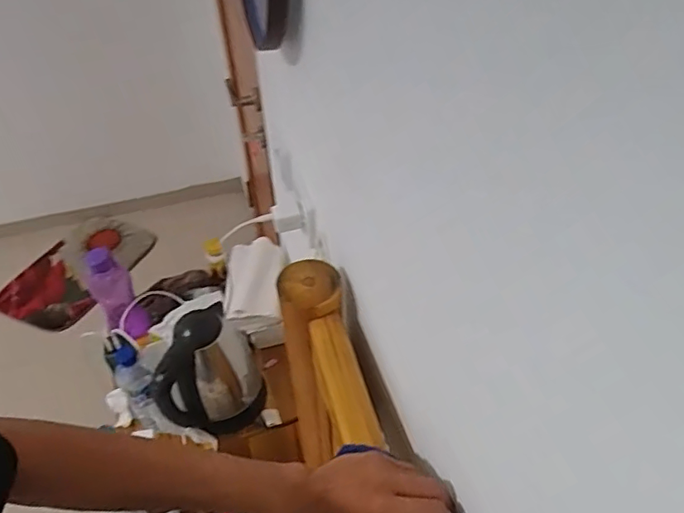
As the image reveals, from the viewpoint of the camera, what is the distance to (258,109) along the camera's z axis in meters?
1.134

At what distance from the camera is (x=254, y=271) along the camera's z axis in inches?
44.83

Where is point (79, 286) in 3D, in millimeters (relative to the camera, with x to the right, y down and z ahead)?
(-1036, 119, 2072)

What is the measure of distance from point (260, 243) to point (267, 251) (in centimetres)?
3.6

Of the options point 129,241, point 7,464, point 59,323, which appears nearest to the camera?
point 7,464

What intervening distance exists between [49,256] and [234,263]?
1.384 metres

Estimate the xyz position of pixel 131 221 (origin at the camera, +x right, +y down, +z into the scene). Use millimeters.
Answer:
(-990, -165, 2471)

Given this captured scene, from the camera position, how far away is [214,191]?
244.2 cm

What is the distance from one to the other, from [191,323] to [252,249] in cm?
30.3

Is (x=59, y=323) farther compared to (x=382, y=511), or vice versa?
(x=59, y=323)

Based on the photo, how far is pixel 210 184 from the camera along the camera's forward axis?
7.973ft

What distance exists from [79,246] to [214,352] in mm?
1762

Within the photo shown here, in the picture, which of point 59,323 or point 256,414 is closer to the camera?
point 256,414

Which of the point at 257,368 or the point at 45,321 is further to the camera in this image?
the point at 45,321

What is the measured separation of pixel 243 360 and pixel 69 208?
5.185 feet

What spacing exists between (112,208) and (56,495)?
222.5 centimetres

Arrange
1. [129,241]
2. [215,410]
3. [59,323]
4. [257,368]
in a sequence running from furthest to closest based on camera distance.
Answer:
1. [129,241]
2. [59,323]
3. [257,368]
4. [215,410]

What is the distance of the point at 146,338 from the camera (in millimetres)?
1150

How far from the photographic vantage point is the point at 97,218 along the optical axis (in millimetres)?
2307

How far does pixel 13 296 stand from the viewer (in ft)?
6.559

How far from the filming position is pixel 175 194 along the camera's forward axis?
240.6cm

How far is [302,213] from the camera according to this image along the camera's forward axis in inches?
30.19

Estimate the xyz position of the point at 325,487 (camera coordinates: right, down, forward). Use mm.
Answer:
(-13, 185, 421)
